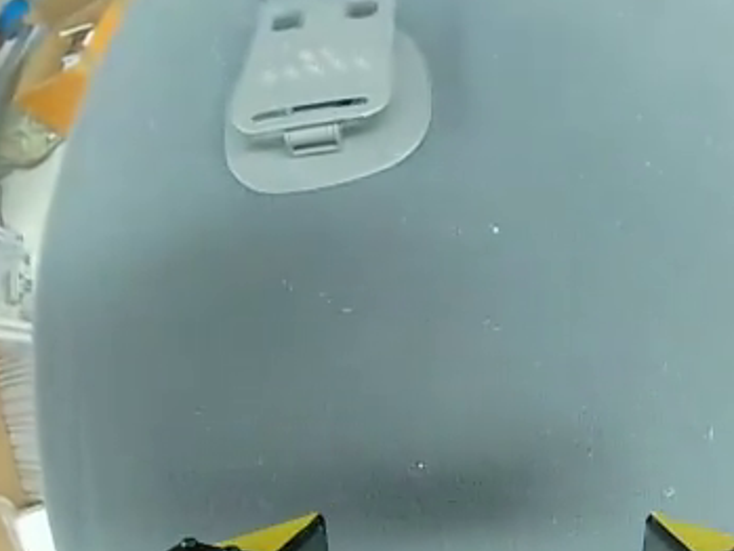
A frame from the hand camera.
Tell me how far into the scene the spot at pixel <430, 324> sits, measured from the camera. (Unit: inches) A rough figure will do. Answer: 6 inches
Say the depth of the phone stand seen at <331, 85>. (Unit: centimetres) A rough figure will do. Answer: 15 centimetres
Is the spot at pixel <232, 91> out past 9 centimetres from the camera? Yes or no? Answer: yes
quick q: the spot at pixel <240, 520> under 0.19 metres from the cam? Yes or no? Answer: yes
